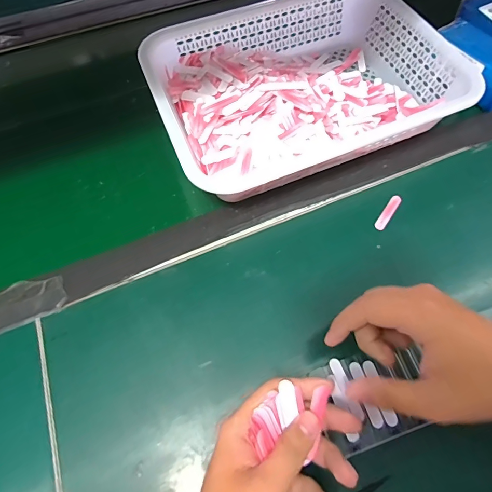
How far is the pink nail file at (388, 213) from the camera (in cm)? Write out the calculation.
Opposite edges: (399, 195), (377, 230)
Physical span ≈ 4.7 cm
Span in pixels = √((399 - 377)² + (230 - 195)²) = 41 px
Focal length ≈ 380 px
Depth = focal length × physical span / span in pixels = 380 × 4.7 / 41 = 43.6 cm
